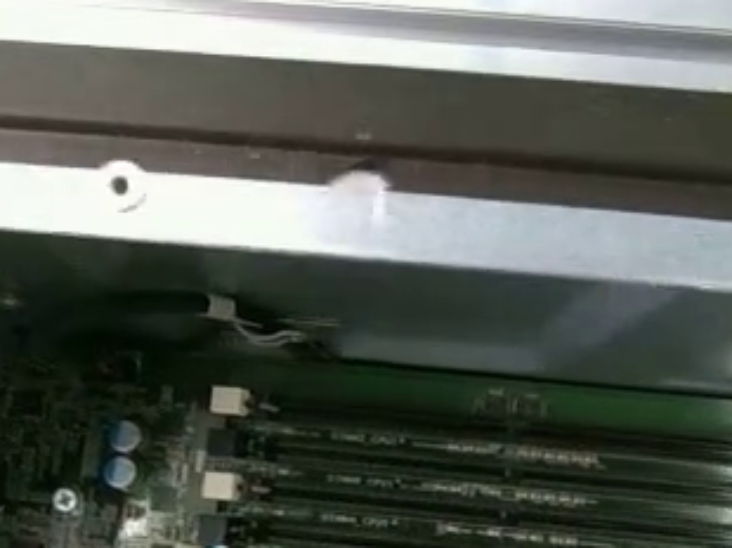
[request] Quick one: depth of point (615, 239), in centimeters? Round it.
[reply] 9 centimeters
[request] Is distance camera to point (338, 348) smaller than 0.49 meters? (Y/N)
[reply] Y
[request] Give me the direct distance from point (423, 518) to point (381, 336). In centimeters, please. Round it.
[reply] 5 centimeters
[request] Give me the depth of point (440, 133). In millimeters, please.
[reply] 91 millimeters
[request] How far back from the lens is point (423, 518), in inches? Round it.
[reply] 9 inches
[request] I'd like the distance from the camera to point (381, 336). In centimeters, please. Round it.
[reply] 21 centimeters
